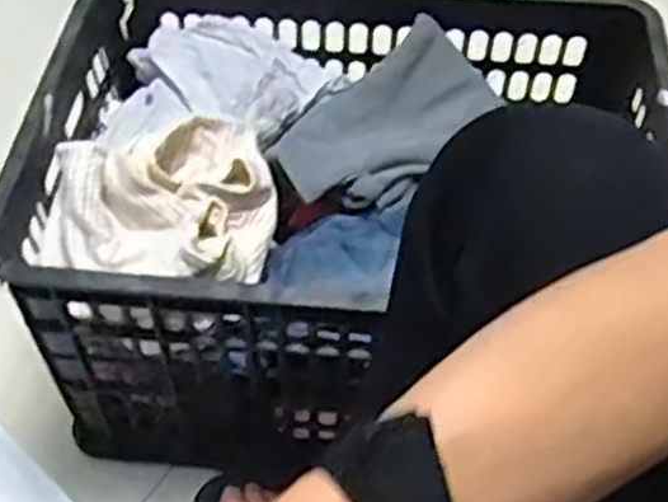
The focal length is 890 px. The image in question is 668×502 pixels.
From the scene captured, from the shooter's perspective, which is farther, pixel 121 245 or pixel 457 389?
pixel 121 245

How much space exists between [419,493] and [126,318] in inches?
15.30

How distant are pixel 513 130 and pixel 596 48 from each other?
44.0cm

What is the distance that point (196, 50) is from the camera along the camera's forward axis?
76.8 cm

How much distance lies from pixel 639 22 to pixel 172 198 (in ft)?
1.395

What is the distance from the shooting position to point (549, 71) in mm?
816

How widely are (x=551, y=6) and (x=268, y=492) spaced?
1.554 feet

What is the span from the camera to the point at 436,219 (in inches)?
16.39

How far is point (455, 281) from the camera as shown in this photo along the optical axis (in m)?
0.400

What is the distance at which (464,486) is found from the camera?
273 mm

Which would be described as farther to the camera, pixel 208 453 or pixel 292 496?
pixel 208 453

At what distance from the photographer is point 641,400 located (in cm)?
27.6

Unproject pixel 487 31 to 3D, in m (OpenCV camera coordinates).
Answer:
(0.135, -0.194, 0.787)

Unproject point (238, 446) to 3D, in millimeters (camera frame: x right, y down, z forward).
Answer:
(-81, 166, 758)

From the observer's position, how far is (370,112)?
753 mm

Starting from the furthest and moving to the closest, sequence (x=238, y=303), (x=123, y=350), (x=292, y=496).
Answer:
1. (x=123, y=350)
2. (x=238, y=303)
3. (x=292, y=496)

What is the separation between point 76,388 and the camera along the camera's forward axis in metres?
0.697

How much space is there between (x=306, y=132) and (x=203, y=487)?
30.8cm

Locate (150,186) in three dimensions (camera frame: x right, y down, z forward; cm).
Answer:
(-13.1, -4.6, 63.4)

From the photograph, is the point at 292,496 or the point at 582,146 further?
the point at 582,146

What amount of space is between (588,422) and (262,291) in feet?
1.027

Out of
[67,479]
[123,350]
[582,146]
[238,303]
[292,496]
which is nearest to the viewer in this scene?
[292,496]

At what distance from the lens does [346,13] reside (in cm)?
78.0
